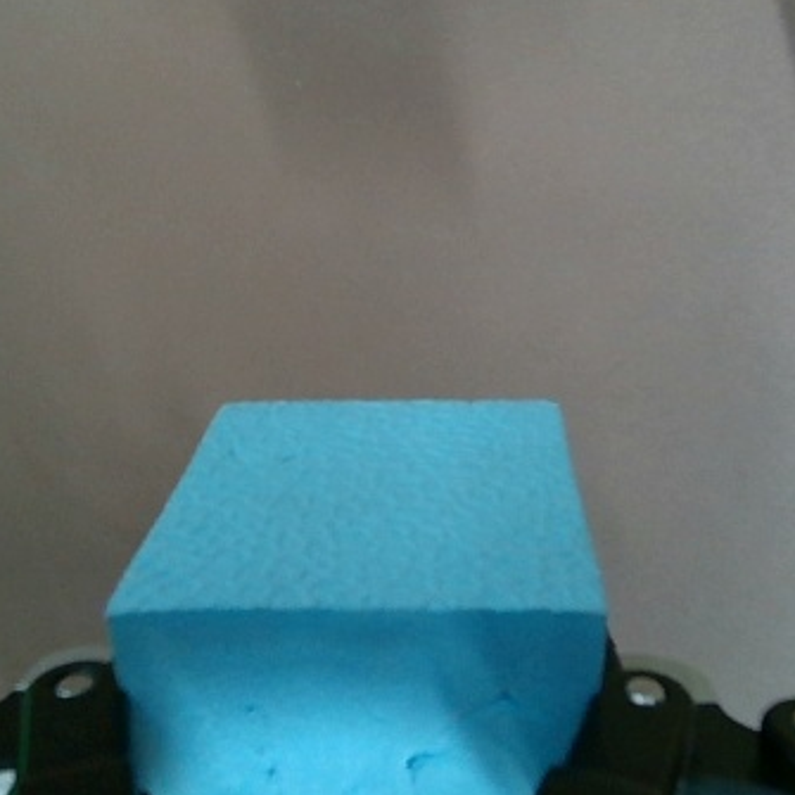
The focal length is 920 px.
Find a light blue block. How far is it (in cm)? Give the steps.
Location: (357, 613)
Edge pixels: (110, 622), (603, 622)
Size in the image = 603 - 110 = 493 px
Physical size: about 5.8 cm
Distance from the camera = focal length * physical size / size in the image = 920 * 5.8 / 493 = 10.8 cm
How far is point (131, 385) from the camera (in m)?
0.368
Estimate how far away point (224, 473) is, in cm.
13.3
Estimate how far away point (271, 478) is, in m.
0.131
